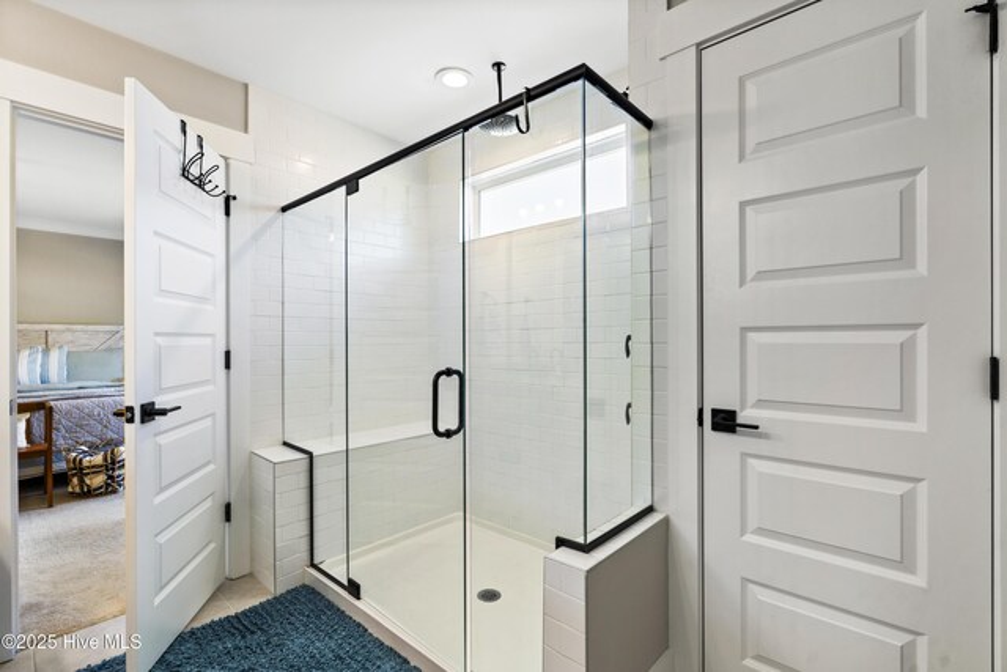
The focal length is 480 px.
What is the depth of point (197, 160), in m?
2.213
